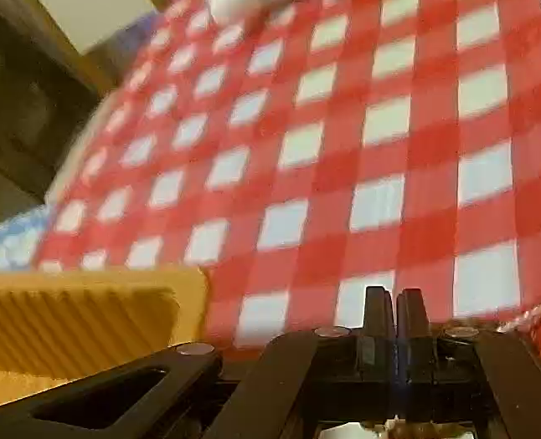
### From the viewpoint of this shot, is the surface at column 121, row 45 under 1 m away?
No.

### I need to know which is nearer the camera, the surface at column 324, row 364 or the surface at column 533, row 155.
The surface at column 324, row 364.

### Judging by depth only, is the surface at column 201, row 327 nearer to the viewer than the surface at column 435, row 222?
Yes.

